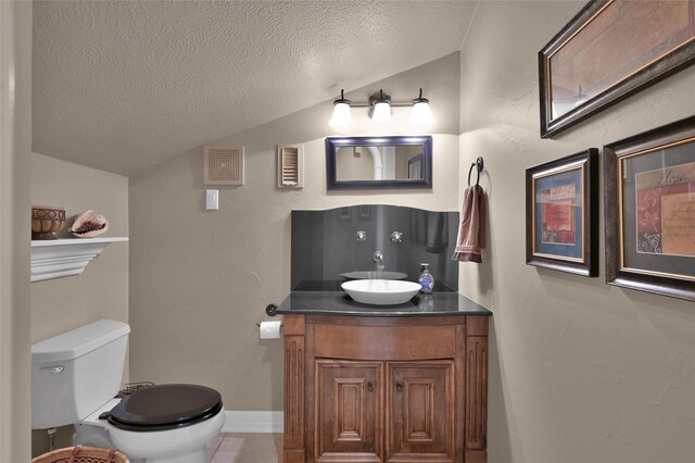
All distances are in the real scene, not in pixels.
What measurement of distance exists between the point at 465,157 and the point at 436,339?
108cm

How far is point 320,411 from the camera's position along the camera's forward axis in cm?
196

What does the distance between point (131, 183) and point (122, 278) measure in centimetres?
59

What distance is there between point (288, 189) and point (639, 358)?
77.0 inches

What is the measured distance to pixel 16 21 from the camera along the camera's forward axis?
1.20ft

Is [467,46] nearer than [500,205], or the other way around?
[500,205]

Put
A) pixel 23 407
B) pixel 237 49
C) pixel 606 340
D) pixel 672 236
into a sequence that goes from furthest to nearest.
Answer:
pixel 237 49 > pixel 606 340 > pixel 672 236 > pixel 23 407

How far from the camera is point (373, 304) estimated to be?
82.0 inches

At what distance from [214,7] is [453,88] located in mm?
1543

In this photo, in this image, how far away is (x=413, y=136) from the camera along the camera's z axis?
8.18ft

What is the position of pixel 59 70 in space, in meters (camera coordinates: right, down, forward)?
(-1.00, -0.56, 1.42)

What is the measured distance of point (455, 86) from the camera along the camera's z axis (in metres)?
2.49

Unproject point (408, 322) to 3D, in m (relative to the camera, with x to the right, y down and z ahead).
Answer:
(0.29, 0.43, 1.94)

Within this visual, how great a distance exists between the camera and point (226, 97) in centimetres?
205

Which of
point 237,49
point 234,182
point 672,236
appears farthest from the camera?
point 234,182

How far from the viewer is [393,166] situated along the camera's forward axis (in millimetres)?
2500

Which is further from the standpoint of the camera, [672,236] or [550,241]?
[550,241]

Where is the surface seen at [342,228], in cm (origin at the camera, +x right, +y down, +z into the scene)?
(-3, -2, 250)

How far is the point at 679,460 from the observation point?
0.86 metres

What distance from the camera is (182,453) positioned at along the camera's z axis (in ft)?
5.65

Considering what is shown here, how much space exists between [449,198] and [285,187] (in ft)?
3.31

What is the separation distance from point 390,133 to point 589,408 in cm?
180

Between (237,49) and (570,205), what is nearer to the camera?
(570,205)
